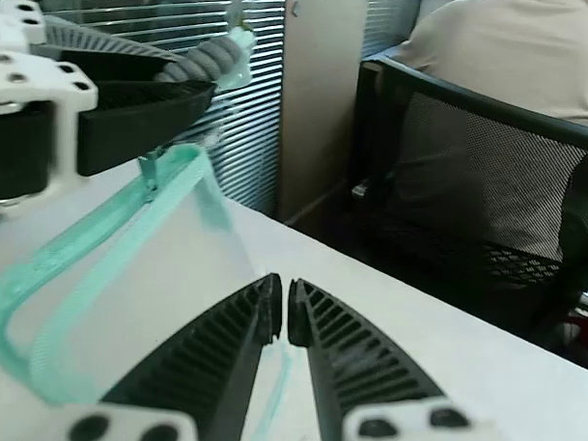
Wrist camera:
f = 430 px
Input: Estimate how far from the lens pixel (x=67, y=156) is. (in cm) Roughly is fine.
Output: 13
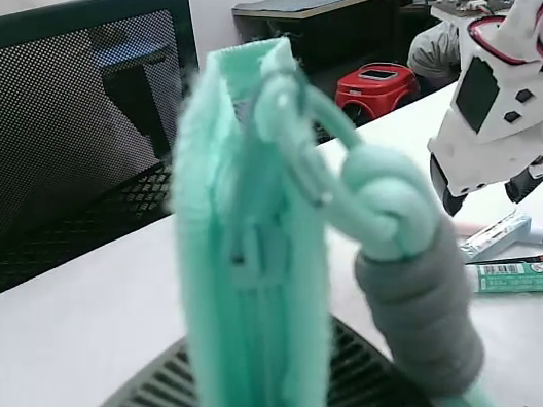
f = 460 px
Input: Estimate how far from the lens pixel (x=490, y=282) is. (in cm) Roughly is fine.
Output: 31
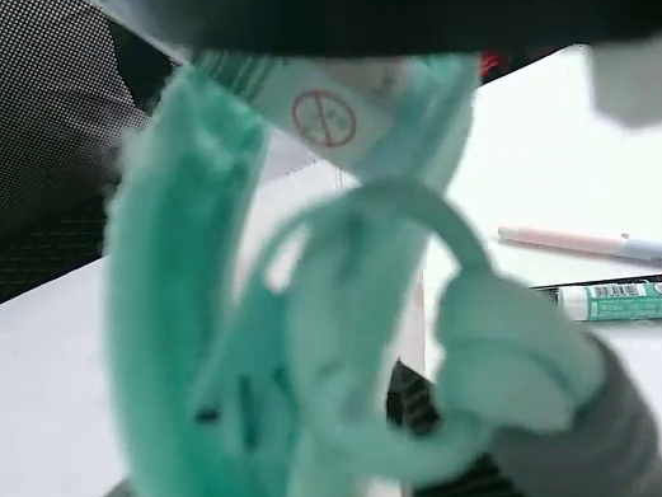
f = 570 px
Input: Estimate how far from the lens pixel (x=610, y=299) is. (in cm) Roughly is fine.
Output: 31
